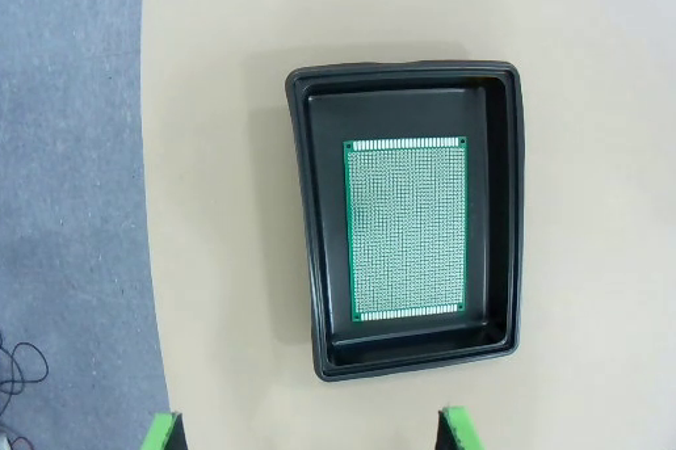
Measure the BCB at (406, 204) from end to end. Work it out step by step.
Actual size: about 11.9 cm
Edge pixels: (405, 138), (410, 316)
Apparent size = sqrt((410 - 405)^2 + (316 - 138)^2) = 178 px
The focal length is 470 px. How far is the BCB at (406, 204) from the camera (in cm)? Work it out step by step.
Distance = focal length * actual size / apparent size = 470 * 11.9 / 178 = 31.4 cm
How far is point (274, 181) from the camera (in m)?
0.289
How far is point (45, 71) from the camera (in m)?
1.020
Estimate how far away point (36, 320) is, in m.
1.233
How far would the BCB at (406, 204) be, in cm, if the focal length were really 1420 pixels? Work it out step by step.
Distance = focal length * actual size / apparent size = 1420 * 11.9 / 178 = 94.9 cm
